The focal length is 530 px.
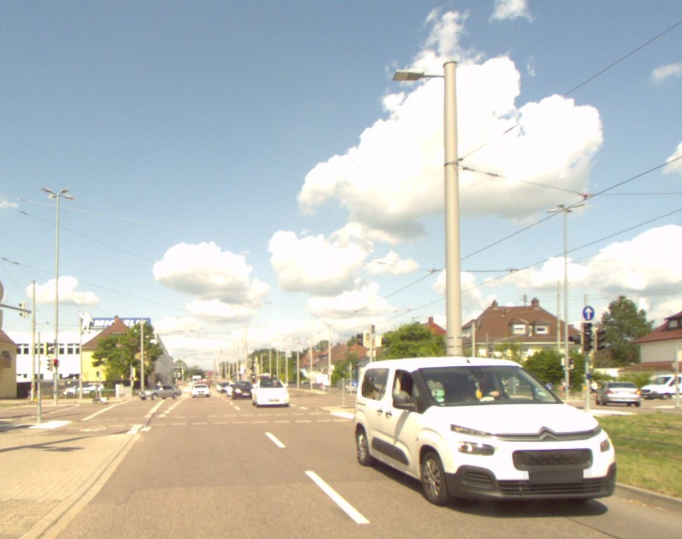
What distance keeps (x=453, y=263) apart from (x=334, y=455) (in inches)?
212

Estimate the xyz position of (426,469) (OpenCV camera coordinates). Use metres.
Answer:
(0.98, 2.35, 6.37)

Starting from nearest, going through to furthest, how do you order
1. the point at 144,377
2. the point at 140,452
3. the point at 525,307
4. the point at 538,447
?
the point at 538,447
the point at 140,452
the point at 144,377
the point at 525,307

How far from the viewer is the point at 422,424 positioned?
671 centimetres

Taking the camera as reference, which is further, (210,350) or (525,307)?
(525,307)

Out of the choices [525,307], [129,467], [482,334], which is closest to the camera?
[129,467]

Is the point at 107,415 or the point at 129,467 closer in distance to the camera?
the point at 129,467

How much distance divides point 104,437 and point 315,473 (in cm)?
815

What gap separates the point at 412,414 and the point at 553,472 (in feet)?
5.43

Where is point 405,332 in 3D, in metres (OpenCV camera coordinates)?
(8.28, 9.09, 79.03)

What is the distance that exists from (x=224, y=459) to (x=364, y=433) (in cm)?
319

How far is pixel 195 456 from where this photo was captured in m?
10.3

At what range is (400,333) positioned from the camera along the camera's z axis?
7944 centimetres

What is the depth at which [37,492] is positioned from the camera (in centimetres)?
641

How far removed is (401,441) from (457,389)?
1759 millimetres

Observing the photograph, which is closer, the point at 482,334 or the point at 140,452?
the point at 140,452

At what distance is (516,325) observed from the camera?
70924 millimetres

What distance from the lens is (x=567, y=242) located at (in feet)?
148

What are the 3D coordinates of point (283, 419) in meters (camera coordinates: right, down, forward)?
(-2.12, 5.47, 19.14)

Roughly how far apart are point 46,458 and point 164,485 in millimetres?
3793

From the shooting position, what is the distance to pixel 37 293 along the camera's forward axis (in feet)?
161

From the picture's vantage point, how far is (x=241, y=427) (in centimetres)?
1590

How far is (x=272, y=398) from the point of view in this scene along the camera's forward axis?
27141mm
